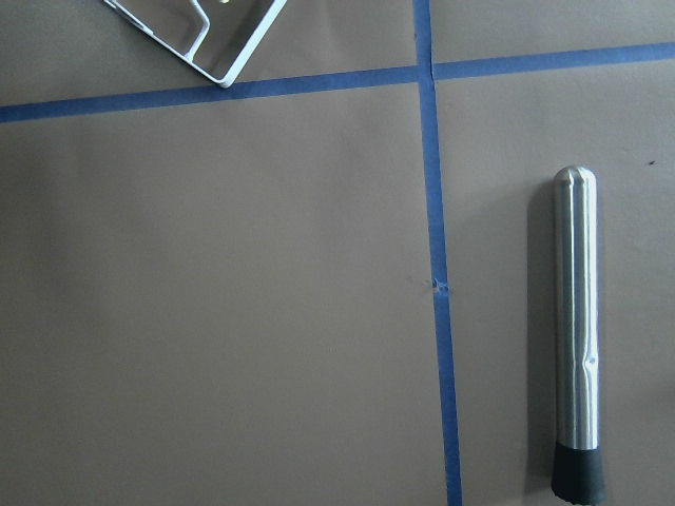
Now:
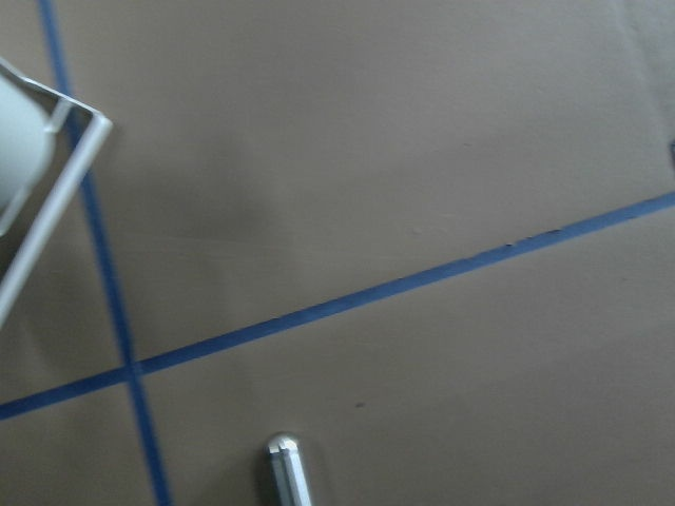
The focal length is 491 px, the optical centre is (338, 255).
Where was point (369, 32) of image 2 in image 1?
out of view
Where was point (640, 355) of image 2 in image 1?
out of view
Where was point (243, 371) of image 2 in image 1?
[541, 99]
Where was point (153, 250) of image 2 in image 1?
out of view
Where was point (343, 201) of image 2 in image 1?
out of view
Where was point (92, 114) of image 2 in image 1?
out of view
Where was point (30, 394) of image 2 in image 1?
[317, 73]
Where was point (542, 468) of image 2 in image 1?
out of view
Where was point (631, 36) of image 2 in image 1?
out of view
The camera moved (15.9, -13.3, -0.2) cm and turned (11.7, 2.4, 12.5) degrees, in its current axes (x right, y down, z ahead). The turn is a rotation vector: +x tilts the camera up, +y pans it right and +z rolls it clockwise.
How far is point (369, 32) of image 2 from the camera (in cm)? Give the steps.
Same point in image 1: out of view, so can't triangulate
Estimated depth ≈ 35.4 cm
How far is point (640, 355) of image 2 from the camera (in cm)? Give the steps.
Same point in image 1: out of view, so can't triangulate
Estimated depth ≈ 33.5 cm
